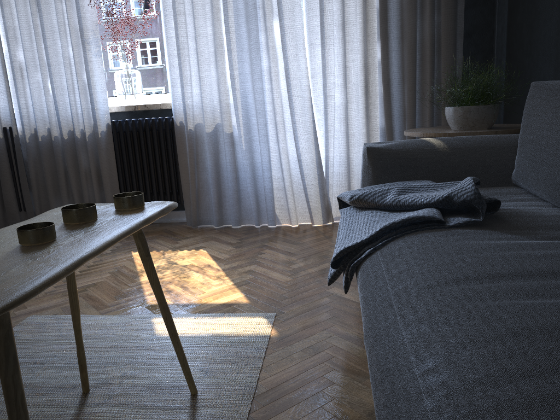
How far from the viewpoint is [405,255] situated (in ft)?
3.88

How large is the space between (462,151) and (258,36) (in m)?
1.60

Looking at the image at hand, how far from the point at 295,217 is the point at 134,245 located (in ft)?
3.34

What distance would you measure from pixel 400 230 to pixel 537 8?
178 centimetres

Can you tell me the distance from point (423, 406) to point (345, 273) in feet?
2.51

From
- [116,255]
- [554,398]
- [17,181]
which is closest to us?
[554,398]

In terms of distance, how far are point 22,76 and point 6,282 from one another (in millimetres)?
3027

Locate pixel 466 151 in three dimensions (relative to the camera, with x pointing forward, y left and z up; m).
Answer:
(1.89, -0.73, 0.26)

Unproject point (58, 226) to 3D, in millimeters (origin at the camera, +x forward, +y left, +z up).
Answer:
(1019, 465, -19)

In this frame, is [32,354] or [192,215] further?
[192,215]

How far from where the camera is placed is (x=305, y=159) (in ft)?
10.0

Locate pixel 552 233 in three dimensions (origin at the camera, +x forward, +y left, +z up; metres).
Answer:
(1.21, -0.68, -0.04)

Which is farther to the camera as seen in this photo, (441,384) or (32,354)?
(32,354)

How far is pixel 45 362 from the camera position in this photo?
157 centimetres

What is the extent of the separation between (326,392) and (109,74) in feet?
9.93

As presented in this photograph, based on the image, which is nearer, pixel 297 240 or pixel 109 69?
pixel 297 240

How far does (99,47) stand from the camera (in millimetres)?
3140

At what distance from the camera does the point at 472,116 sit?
216 centimetres

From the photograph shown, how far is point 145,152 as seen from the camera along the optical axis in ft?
10.8

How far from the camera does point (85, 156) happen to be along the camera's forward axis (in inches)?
129

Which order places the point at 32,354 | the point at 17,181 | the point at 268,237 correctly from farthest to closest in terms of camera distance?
the point at 17,181
the point at 268,237
the point at 32,354

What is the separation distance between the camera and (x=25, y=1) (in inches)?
122

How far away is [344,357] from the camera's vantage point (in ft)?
4.89
